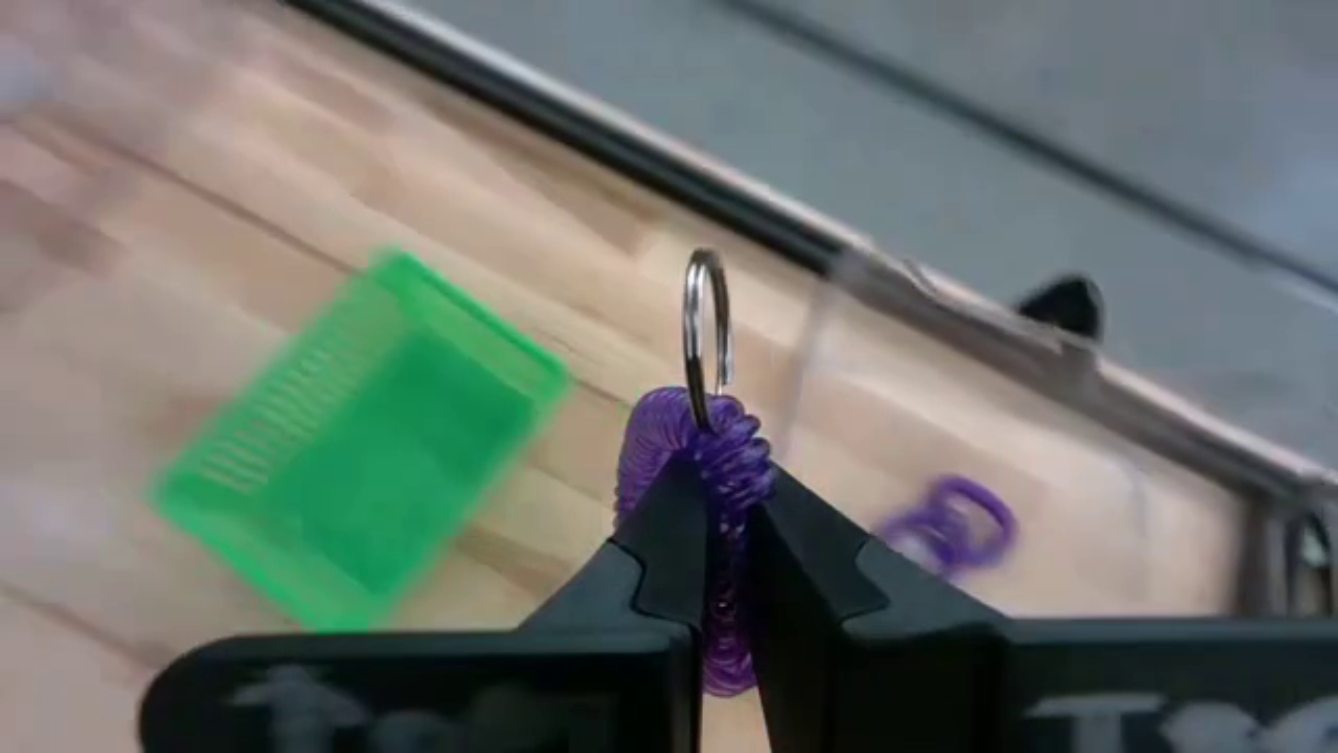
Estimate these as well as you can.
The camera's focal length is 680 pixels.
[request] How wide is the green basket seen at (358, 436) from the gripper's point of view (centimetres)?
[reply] 15.3 cm
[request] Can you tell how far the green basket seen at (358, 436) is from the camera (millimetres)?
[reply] 353 mm
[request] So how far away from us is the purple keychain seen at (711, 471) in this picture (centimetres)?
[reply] 9.6 cm
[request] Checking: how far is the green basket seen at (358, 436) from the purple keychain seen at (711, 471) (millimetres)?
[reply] 307 mm
